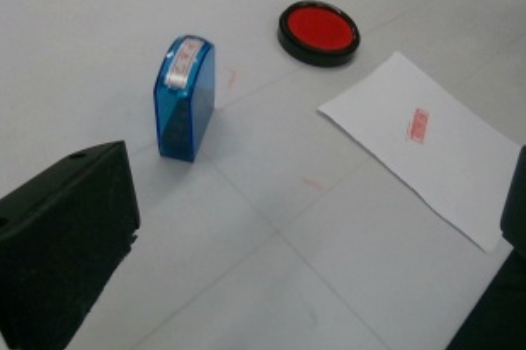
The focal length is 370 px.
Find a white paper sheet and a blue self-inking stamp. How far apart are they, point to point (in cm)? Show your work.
White paper sheet: pixel (434, 146), depth: about 27.4 cm
Blue self-inking stamp: pixel (184, 95), depth: about 18.2 cm
Offset across the image: about 15.9 cm
Depth offset = 27.4 - 18.2 = 9.2 cm
Total distance = sqrt(offset across the image^2 + depth offset^2) = sqrt(15.9^2 + 9.2^2) = 18.4 cm
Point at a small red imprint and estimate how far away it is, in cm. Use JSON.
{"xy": [417, 124], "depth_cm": 28.3}
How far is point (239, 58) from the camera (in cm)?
28.3
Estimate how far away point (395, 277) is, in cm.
21.2
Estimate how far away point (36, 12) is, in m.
0.27
